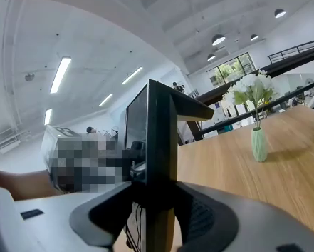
Distance from the telephone seen at (160, 158) to pixel (63, 60)? Use metres. Round it. Answer: roughly 2.6 m
Need to know the nearer one: the telephone seen at (160, 158) or pixel (124, 40). Answer: the telephone seen at (160, 158)
I need the depth offset of pixel (88, 63) relative to pixel (63, 60), please. Use metres. Round it. Answer: roughly 1.5 m
farther from camera: pixel (104, 44) or pixel (74, 115)? Answer: pixel (74, 115)
I need to know: is pixel (92, 94) nearer the camera than pixel (195, 175) is? Answer yes or no. Answer: no
